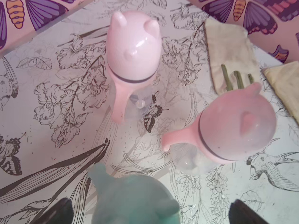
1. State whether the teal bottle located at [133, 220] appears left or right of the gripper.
Left.
